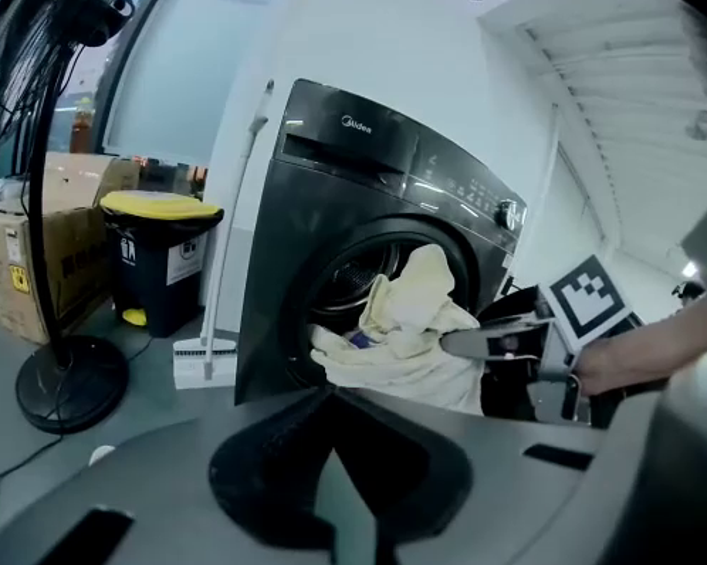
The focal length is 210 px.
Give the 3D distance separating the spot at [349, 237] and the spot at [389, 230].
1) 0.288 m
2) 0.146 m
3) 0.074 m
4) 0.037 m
3
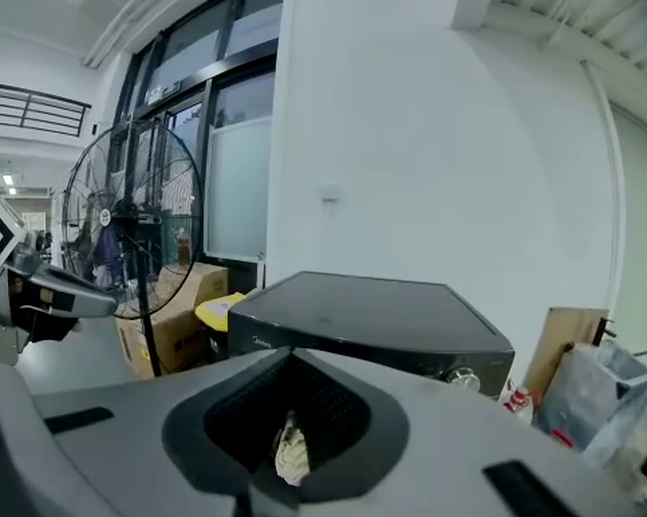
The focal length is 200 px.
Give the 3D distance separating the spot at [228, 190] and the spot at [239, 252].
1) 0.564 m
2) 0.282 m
1
